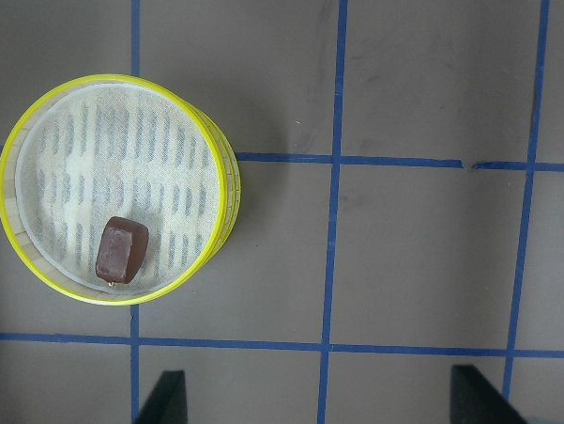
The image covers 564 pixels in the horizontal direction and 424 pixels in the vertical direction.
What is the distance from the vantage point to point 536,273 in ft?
1.771

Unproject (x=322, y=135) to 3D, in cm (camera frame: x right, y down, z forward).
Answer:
(4.9, -9.2, 52.3)

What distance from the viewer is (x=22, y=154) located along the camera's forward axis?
0.424 m

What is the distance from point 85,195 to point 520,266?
0.516m

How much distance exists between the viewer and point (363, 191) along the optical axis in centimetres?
53.0

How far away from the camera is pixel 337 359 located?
0.557 metres

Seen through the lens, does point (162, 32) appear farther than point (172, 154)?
Yes

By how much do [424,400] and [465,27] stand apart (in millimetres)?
465

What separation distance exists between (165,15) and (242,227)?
26.5 centimetres

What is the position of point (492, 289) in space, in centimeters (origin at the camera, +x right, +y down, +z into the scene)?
(26.5, 9.7, 54.3)

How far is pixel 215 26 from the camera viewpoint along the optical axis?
0.509m

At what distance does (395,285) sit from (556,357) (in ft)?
0.761

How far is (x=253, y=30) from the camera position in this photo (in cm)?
50.9

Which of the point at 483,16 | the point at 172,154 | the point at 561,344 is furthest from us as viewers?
the point at 561,344

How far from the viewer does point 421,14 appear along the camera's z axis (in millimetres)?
504

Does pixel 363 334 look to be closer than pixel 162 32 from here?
No

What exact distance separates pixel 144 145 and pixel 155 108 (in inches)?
1.51

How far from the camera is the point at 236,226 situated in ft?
1.763

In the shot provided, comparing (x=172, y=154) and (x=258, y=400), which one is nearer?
(x=172, y=154)

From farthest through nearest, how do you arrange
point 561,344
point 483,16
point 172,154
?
point 561,344 > point 483,16 > point 172,154

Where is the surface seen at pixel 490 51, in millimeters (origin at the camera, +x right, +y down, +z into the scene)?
(245, -189, 508)

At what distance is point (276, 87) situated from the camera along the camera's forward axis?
51.6cm

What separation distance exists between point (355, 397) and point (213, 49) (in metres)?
0.469
